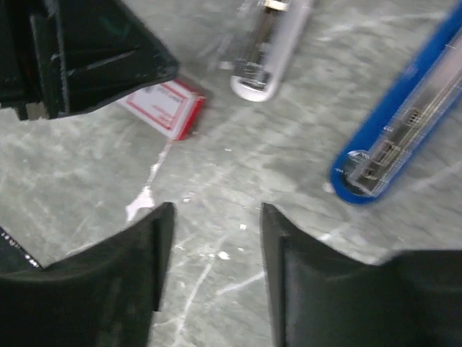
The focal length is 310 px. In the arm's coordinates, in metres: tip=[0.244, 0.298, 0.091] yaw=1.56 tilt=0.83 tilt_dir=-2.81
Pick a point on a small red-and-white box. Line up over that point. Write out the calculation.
Small red-and-white box: at (167, 104)
Where the gripper would land: (261, 187)
Offset right in the image: about -0.066 m
Offset up in the image: about 0.059 m
Image right, in the arm's axes = (cos(yaw), sin(yaw)) = (cos(1.56), sin(1.56)) = (0.011, 1.000)
Image up, in the arm's axes = (-sin(yaw), cos(yaw)) = (-1.000, 0.011)
Move = offset right * image right + offset up * image up = -0.066 * (0.011, 1.000) + 0.059 * (-1.000, 0.011) = (-0.060, -0.065) m
New position = tip + move = (0.244, 0.298) + (-0.060, -0.065) = (0.184, 0.233) m
Distance to move = sqrt((-0.060)^2 + (-0.065)^2) = 0.088 m
Lined up before the move (within 0.02 m)? 0.088 >= 0.02, so no
